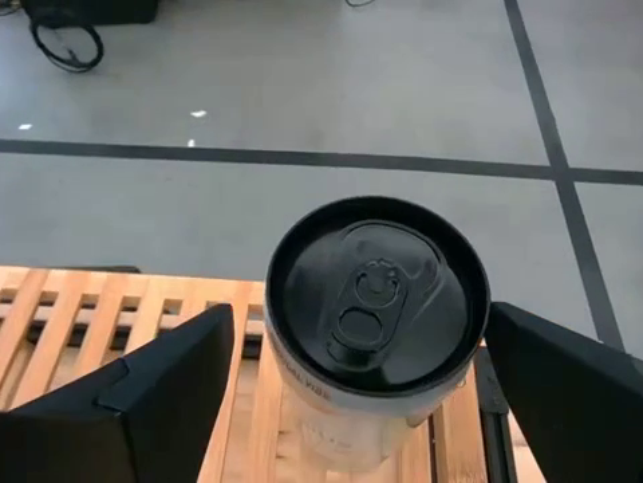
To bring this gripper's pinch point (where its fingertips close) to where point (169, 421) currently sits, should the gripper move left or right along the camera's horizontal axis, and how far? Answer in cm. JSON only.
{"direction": "left", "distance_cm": 3.6}

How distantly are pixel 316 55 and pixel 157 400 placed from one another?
90.00 inches

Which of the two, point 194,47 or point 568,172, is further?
point 194,47

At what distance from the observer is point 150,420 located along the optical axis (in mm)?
65

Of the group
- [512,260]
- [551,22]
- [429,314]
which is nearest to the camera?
[429,314]

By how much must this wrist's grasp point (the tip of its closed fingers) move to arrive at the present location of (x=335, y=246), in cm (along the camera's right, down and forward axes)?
(-0.7, -1.8, 0.5)

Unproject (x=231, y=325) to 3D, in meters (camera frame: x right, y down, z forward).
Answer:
(-0.021, 0.020, 0.103)

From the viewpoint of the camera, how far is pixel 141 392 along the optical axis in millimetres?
62

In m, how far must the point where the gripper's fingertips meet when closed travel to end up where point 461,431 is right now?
0.165

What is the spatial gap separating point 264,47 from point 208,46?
11.08 inches

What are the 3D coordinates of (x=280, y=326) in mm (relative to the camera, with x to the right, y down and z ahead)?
(-10, 21, 105)

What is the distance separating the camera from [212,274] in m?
1.472

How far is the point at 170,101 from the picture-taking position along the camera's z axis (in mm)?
1947

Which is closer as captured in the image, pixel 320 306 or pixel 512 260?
pixel 320 306

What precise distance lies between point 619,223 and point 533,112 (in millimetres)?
638

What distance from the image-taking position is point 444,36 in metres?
2.258

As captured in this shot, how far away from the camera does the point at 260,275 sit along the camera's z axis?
1477 mm

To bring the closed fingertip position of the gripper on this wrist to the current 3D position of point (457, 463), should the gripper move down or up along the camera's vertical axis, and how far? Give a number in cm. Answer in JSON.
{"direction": "down", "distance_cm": 9.8}

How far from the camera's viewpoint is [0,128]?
1.845 m

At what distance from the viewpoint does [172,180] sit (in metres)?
1.697

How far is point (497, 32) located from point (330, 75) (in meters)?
0.981

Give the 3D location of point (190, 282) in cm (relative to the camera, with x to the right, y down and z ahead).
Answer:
(-8.5, 2.7, 28.4)

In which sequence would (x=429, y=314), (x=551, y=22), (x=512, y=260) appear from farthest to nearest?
(x=551, y=22), (x=512, y=260), (x=429, y=314)

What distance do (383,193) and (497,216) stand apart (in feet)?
1.442

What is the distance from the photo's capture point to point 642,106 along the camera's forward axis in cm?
199.7

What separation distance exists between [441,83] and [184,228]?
1.364 m

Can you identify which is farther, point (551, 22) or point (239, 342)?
point (551, 22)
